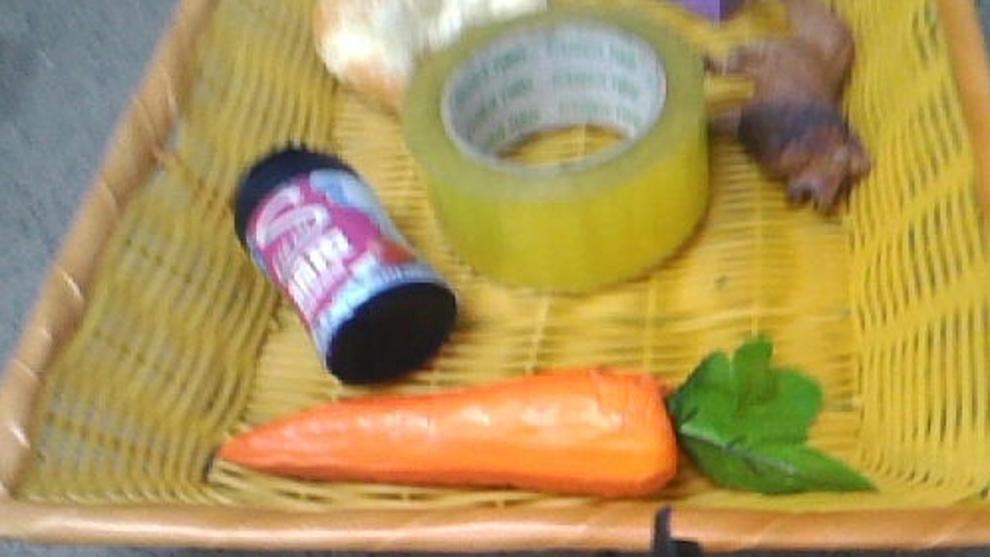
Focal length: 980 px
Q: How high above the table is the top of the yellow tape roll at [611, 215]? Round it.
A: Its top is 6 cm up.
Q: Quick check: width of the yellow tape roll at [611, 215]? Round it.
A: 10 cm, roughly.
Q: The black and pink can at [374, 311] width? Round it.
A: 4 cm, roughly.
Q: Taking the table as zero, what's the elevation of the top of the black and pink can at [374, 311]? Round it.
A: It reaches 6 cm.
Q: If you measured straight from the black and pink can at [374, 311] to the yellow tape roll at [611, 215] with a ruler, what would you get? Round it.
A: Just about 8 cm.
